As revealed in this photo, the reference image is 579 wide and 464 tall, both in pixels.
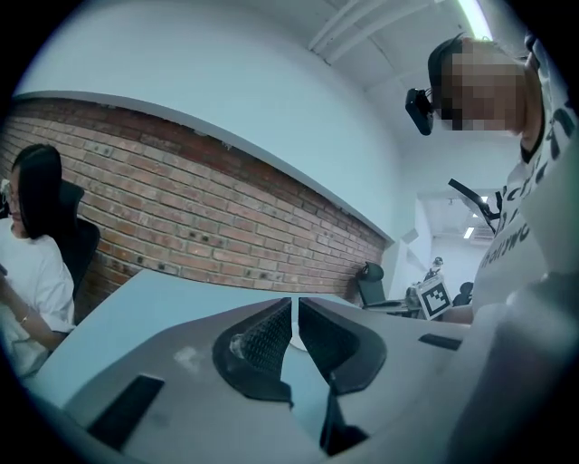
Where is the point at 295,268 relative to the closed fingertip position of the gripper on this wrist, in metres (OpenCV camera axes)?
(0.010, 0.186, 0.733)

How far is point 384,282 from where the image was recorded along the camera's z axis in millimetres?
1423

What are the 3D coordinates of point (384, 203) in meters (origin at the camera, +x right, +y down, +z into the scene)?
(0.935, -0.279, 1.236)

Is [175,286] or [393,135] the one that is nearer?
[175,286]

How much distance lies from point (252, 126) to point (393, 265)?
1876 millimetres

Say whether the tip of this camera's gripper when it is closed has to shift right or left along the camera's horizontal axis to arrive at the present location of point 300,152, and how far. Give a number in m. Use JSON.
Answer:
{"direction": "right", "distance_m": 0.037}

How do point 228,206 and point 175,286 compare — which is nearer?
point 175,286

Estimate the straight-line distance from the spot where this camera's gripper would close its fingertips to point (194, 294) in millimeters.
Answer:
541

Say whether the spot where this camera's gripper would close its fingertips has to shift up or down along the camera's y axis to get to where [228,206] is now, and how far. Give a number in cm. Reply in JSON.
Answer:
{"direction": "up", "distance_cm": 17.3}

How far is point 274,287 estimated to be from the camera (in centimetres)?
76.8

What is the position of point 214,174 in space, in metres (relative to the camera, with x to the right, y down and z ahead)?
(-0.372, -0.270, 0.580)

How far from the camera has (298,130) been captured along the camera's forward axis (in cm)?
66.2

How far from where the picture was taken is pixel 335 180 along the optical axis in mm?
822

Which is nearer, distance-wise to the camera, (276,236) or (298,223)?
(276,236)

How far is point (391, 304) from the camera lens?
27.7cm

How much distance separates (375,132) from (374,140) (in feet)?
0.44

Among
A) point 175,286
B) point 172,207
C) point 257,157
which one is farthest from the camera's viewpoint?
point 257,157

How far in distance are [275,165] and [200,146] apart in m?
0.39

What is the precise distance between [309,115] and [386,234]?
131.4cm

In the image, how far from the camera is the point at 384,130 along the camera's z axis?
1.34m

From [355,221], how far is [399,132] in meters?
1.82

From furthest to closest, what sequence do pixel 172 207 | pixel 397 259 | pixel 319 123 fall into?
pixel 397 259
pixel 319 123
pixel 172 207

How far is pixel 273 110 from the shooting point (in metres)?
0.58

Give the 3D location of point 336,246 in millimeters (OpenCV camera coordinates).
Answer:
(341, 127, 1041)

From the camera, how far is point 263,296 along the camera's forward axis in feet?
2.14

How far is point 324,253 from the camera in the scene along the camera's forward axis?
0.97m

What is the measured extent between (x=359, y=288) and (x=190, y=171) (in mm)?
1349
